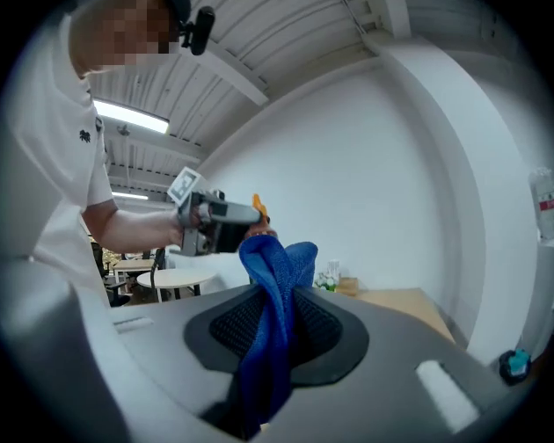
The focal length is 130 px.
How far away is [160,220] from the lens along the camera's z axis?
0.696 ft

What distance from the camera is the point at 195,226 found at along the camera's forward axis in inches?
8.28

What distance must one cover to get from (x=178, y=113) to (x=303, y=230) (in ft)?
7.914

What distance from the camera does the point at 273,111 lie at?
1.300m

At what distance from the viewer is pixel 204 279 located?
1256 millimetres

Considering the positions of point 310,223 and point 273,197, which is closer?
point 310,223

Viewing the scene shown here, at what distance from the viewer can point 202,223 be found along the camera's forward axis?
0.223m

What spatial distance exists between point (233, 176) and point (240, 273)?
1.241 metres

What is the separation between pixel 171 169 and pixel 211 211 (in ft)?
12.684

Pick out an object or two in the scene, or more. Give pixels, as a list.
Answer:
- cloth [273, 323]

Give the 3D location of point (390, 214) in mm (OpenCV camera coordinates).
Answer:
(708, -40, 676)

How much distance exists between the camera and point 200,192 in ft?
0.675

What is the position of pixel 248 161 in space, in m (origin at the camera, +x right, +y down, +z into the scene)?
(-0.346, -0.728, 1.507)

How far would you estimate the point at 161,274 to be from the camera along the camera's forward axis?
1314 millimetres

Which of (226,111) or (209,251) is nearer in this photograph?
(209,251)

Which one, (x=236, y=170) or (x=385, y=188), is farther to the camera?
(x=236, y=170)

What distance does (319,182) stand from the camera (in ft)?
3.198

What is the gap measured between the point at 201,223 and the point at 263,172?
123.3 cm
